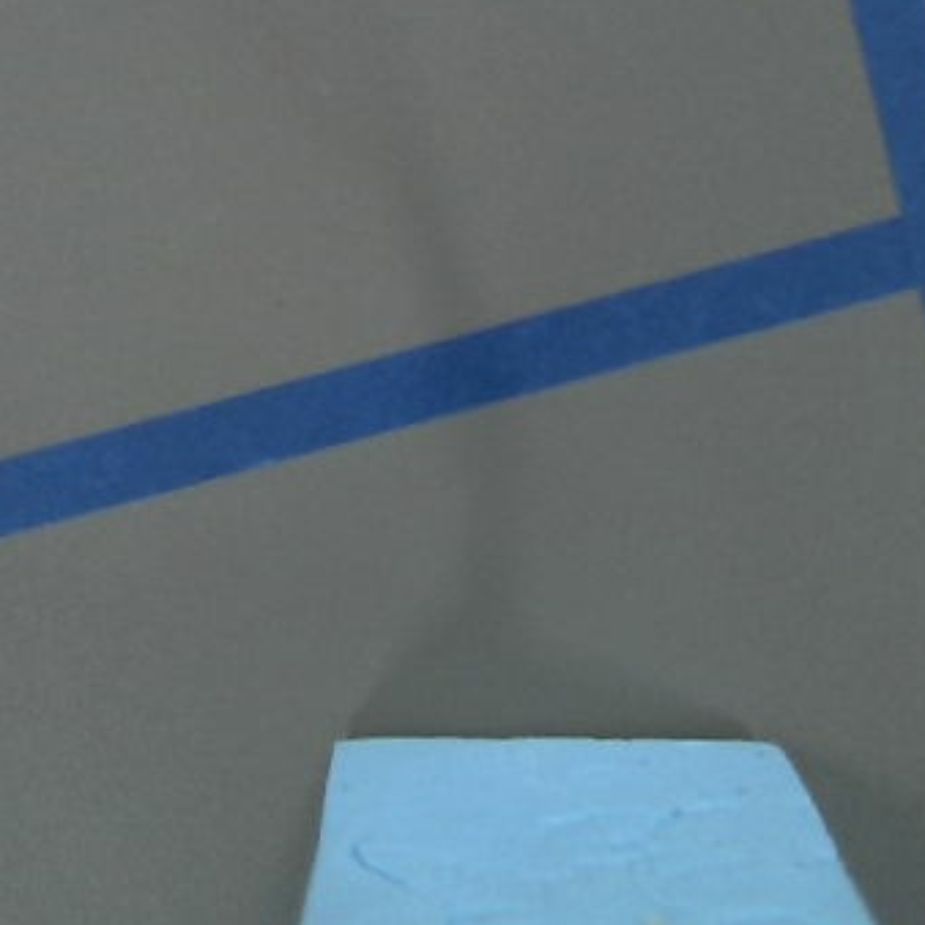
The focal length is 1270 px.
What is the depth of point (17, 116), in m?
0.167
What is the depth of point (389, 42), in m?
0.169
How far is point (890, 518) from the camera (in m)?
0.174
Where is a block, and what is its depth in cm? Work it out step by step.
Position in the image: (474, 855)
Edge pixels: (318, 855), (836, 855)
Size in the image = 836 - 318 = 518 px
Real size ≈ 5.7 cm
Distance = focal length × real size / size in the image = 1270 × 5.7 / 518 = 14.0 cm
